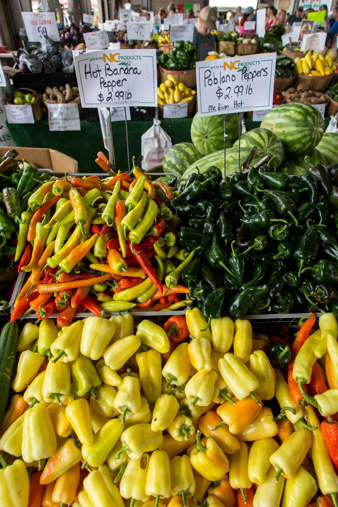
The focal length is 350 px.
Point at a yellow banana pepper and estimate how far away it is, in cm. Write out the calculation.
Position in the image: (239, 470)
Edge pixels: (239, 442), (245, 502)
Apparent span = √((245 - 239)² + (502 - 442)²) = 60 px
True span ≈ 12.8 cm
Distance from the camera = focal length × true span / apparent span = 350 × 12.8 / 60 = 74.7 cm
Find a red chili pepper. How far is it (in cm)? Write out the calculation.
Position in the image: (147, 266)
Edge pixels: (128, 239), (162, 292)
Apparent span = √((162 - 128)² + (292 - 239)²) = 63 px
True span ≈ 15.5 cm
Distance from the camera = focal length × true span / apparent span = 350 × 15.5 / 63 = 86.1 cm
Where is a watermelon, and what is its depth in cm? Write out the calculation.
Position in the image: (220, 161)
Edge pixels: (184, 171), (259, 155)
Apparent span = √((259 - 184)² + (171 - 155)²) = 77 px
True span ≈ 30.7 cm
Distance from the camera = focal length × true span / apparent span = 350 × 30.7 / 77 = 139.5 cm
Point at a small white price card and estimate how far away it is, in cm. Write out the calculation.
Position in the image: (117, 77)
Edge pixels: (77, 78), (156, 76)
Apparent span = √((156 - 77)² + (78 - 76)²) = 79 px
True span ≈ 24.1 cm
Distance from the camera = focal length × true span / apparent span = 350 × 24.1 / 79 = 106.8 cm
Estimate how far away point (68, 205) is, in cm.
89.9
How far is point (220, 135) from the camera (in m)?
1.625
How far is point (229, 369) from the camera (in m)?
0.779
